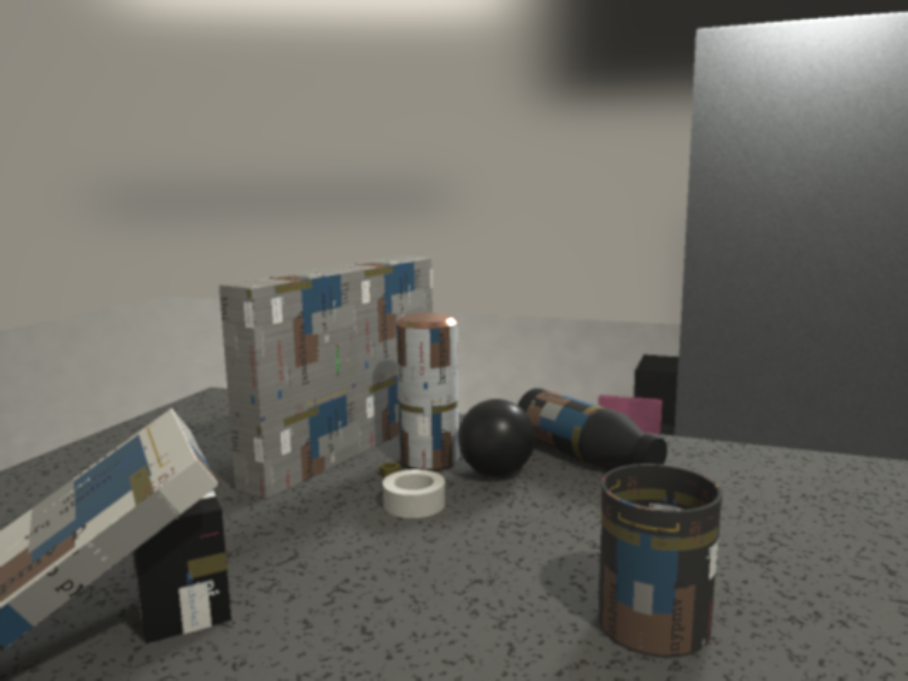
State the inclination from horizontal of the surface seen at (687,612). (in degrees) Approximately 89 deg.
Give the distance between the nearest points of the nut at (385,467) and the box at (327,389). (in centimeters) Approximately 4.6 cm.
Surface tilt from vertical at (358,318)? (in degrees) Approximately 0 deg.
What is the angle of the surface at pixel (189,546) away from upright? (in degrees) Approximately 0 deg.
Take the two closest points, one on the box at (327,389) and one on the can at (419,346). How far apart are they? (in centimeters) Approximately 4.1 cm.
